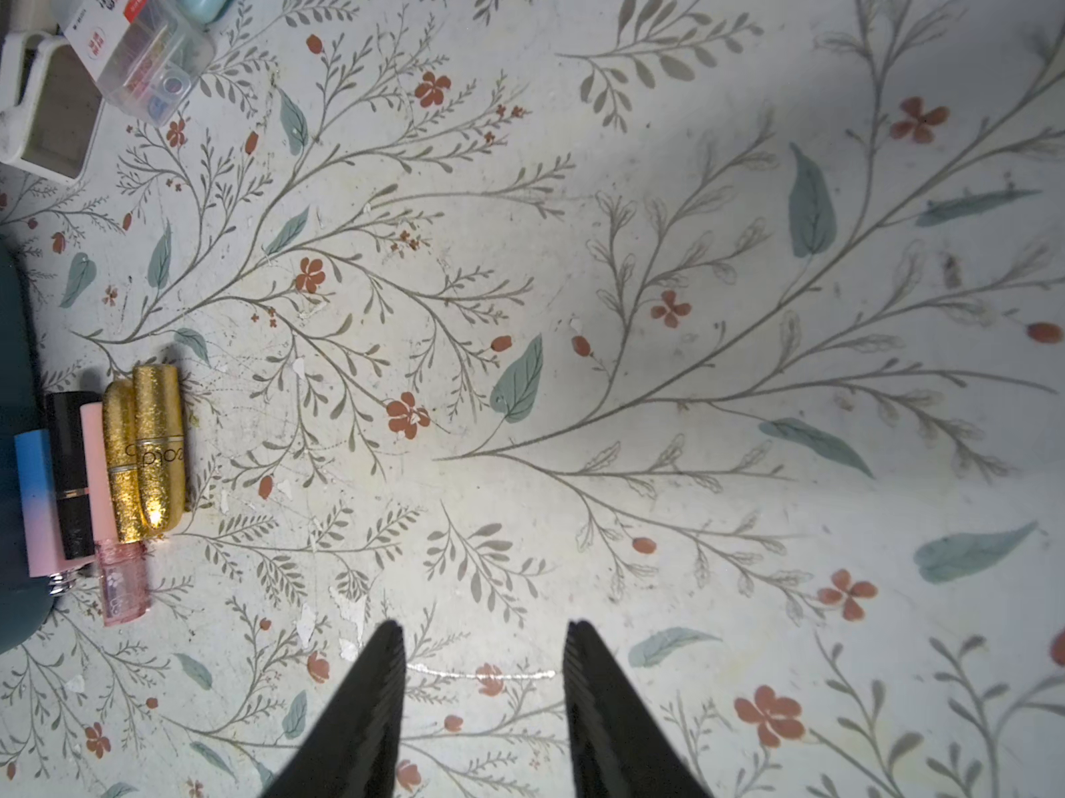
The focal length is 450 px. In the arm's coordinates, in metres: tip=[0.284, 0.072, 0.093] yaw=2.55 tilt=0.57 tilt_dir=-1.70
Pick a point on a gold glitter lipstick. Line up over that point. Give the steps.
Gold glitter lipstick: pixel (160, 424)
Spot straight below the gripper: (550, 541)
Gap right in the picture ≈ -0.182 m
Gap up in the picture ≈ 0.040 m
Picture right, in the arm's axes = (cos(yaw), sin(yaw)) = (cos(2.55), sin(2.55)) = (-0.830, 0.558)
Picture up, in the arm's axes = (-sin(yaw), cos(yaw)) = (-0.558, -0.830)
Move = gap right * picture right + gap up * picture up = -0.182 * (-0.830, 0.558) + 0.040 * (-0.558, -0.830) = (0.129, -0.135) m
Target = tip + move = (0.284, 0.072) + (0.129, -0.135) = (0.413, -0.063) m
Distance to move = sqrt(0.129^2 + (-0.135)^2) = 0.187 m
Already lined up (within 0.02 m)? 0.187 >= 0.02, so no
